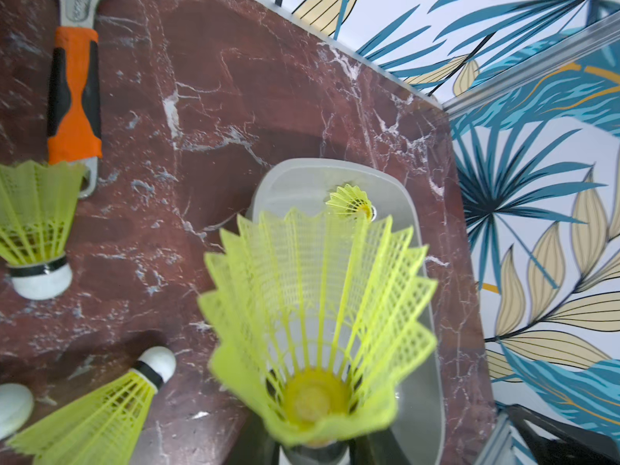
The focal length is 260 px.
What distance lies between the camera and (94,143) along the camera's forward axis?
18.9cm

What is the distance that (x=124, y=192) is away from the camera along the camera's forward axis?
0.682 feet

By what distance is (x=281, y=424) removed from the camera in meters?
0.06

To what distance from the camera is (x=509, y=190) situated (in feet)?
2.01

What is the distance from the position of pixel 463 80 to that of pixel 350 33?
0.34 meters

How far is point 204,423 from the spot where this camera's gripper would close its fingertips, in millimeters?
185

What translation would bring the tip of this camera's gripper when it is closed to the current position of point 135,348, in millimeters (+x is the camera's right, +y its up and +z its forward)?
(-134, -32, 104)

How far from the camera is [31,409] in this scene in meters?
0.16

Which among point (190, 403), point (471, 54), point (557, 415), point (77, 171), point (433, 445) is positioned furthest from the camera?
point (557, 415)

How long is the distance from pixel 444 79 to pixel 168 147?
24.26 inches

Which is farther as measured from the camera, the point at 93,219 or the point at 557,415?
the point at 557,415

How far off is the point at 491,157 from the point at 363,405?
0.75 m

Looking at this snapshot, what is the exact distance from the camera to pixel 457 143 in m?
0.70

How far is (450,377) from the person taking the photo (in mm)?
490

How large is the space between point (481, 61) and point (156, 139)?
65.0cm

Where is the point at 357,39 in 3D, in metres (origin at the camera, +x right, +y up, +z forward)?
(0.081, 0.310, 0.444)

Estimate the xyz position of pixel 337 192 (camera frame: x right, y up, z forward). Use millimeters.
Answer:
(36, 48, 336)

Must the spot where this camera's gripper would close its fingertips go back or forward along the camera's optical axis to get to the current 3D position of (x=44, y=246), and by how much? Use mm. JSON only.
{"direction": "forward", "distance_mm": 60}

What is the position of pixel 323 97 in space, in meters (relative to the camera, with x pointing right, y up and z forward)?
(0.020, 0.180, 0.371)

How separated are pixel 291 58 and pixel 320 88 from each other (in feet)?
0.17

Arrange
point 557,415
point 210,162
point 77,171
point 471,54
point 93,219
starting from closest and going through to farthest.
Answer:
1. point 77,171
2. point 93,219
3. point 210,162
4. point 471,54
5. point 557,415

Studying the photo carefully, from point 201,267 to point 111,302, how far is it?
67mm

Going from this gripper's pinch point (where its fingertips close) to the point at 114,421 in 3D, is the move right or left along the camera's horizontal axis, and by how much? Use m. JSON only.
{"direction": "left", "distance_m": 0.119}

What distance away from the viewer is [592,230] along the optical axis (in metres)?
0.51

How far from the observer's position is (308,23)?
1.304 feet

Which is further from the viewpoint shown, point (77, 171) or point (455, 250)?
point (455, 250)

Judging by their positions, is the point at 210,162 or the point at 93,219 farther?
the point at 210,162
